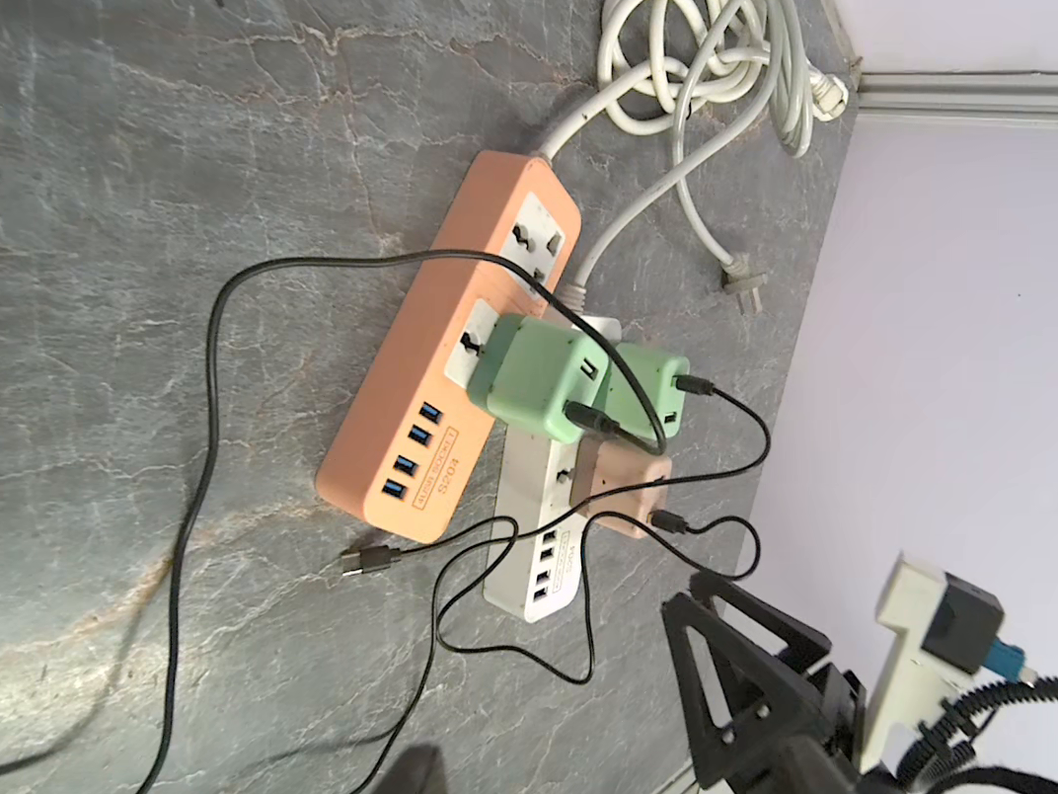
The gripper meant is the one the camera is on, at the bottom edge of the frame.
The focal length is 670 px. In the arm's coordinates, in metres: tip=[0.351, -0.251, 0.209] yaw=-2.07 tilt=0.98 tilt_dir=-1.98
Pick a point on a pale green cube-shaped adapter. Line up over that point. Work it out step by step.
Pale green cube-shaped adapter: at (545, 364)
Spot straight below the gripper: (54, 443)
Offset right in the image ≈ 0.141 m
Offset up in the image ≈ -0.005 m (measured parallel to the ground, though from here the point appears above the landing spot)
Image right, in the arm's axes = (cos(yaw), sin(yaw)) = (cos(-2.07), sin(-2.07)) = (-0.479, -0.878)
Image up, in the arm's axes = (-sin(yaw), cos(yaw)) = (0.878, -0.479)
Move = offset right · image right + offset up · image up = 0.141 · (-0.479, -0.878) + (-0.005) · (0.878, -0.479) = (-0.072, -0.121) m
Target = tip + move = (0.351, -0.251) + (-0.072, -0.121) = (0.279, -0.372) m
Distance to move = √((-0.072)² + (-0.121)²) = 0.141 m
Lined up before the move (within 0.02 m)? 0.141 ≥ 0.02, so no
